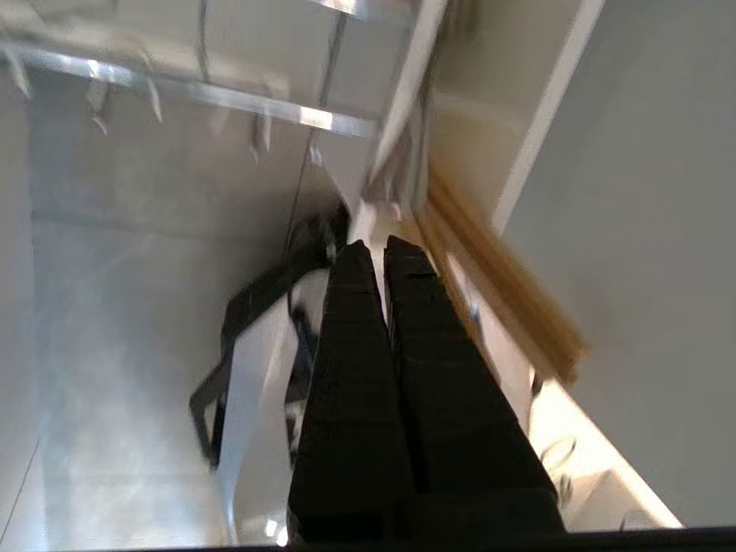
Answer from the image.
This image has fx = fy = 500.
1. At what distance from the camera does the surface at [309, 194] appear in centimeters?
Roughly 79.2 centimetres
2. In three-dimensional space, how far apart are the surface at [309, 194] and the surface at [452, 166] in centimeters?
Roughly 55.3 centimetres
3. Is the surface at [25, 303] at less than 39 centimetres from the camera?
No
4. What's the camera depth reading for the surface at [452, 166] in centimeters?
Roughly 26.2 centimetres
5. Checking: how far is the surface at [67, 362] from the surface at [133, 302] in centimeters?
Roughly 16.5 centimetres
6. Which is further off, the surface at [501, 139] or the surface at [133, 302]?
The surface at [133, 302]
